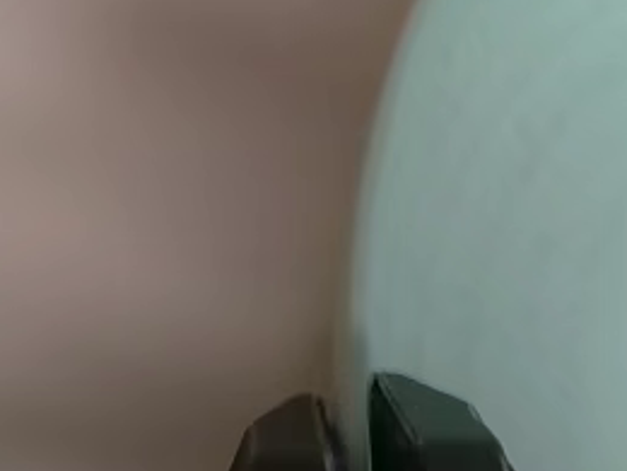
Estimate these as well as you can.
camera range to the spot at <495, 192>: 12.2 cm.
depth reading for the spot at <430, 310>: 11.3 cm.
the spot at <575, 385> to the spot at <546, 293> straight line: 1.2 cm.
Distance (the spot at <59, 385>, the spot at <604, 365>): 6.8 cm.
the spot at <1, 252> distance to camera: 12.0 cm.
